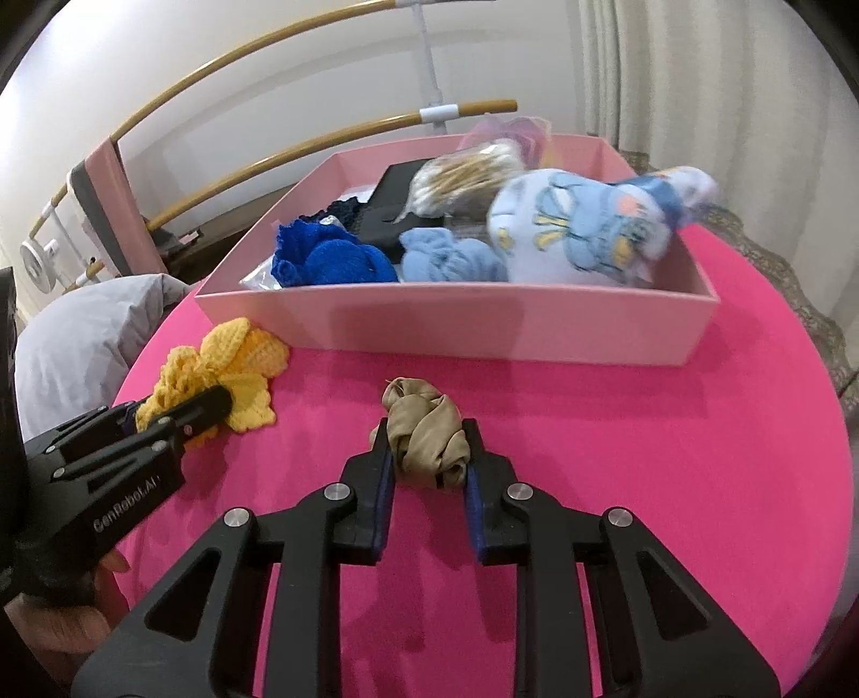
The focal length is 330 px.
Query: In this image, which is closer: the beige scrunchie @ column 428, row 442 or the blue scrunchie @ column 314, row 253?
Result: beige scrunchie
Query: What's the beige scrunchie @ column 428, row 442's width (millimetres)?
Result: 24
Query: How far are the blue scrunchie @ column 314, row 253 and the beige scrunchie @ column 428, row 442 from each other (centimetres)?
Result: 12.4
